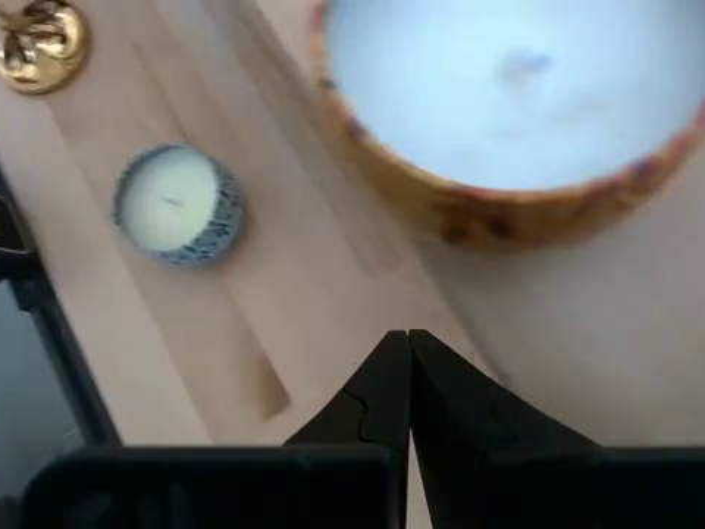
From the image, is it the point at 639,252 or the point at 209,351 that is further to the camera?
the point at 209,351

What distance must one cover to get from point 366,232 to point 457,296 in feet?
0.190

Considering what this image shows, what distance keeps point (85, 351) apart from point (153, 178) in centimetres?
10.7

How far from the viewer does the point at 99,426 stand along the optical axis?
25.8 centimetres

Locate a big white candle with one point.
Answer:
(535, 103)

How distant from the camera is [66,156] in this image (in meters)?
0.296

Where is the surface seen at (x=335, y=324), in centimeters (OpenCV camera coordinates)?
(-0.9, 3.1, 24.6)

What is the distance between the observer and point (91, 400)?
0.861ft

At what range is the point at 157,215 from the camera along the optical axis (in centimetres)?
24.3

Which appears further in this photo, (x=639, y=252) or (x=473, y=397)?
(x=639, y=252)

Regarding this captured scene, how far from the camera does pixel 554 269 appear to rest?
23.3 centimetres

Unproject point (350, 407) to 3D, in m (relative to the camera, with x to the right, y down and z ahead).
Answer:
(0.000, 0.020, 0.067)

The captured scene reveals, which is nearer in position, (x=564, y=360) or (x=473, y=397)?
(x=473, y=397)

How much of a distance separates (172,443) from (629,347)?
0.767 feet

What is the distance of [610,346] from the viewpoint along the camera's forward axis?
222 millimetres

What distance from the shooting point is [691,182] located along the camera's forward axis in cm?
23.0

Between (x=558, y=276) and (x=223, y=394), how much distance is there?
0.595ft

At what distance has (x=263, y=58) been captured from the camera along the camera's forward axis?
0.937ft
